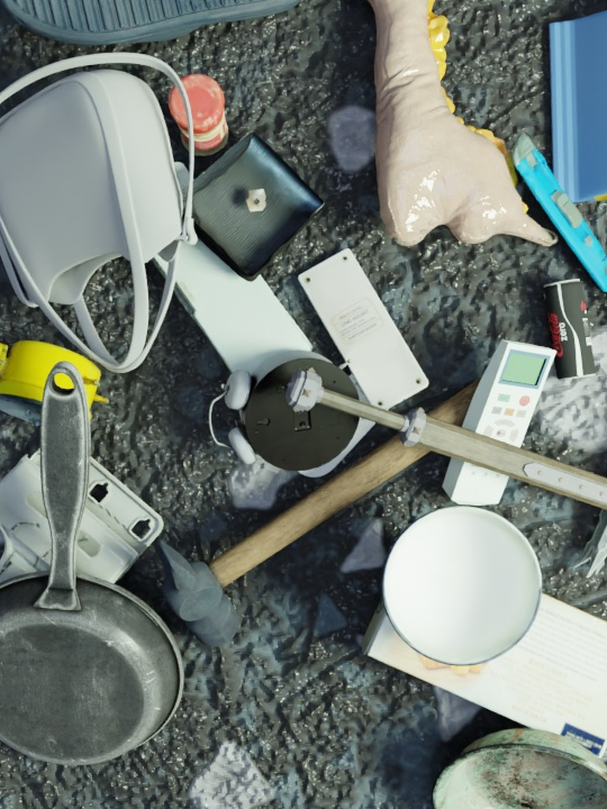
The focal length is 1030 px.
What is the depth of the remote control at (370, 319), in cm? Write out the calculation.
Edges: (322, 262), (403, 401)
True size parallel to the image plane ≈ 13.5 cm
Apparent size = √((403 - 322)² + (401 - 262)²) = 161 px
Depth = focal length × true size / apparent size = 1030 × 13.5 / 161 = 86.4 cm
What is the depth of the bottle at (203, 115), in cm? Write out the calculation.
Edges: (197, 73), (197, 155)
True size parallel to the image plane ≈ 6.5 cm
Apparent size = 155 - 73 = 82 px
Depth = focal length × true size / apparent size = 1030 × 6.5 / 82 = 81.6 cm
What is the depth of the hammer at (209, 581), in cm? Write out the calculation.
Edges: (157, 549), (476, 385)
True size parallel to the image plane ≈ 29.1 cm
Apparent size = √((476 - 157)² + (549 - 385)²) = 359 px
Depth = focal length × true size / apparent size = 1030 × 29.1 / 359 = 83.5 cm
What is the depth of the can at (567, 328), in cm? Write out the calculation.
Edges: (563, 280), (576, 377)
True size parallel to the image plane ≈ 8.2 cm
Apparent size = √((576 - 563)² + (377 - 280)²) = 98 px
Depth = focal length × true size / apparent size = 1030 × 8.2 / 98 = 86.2 cm
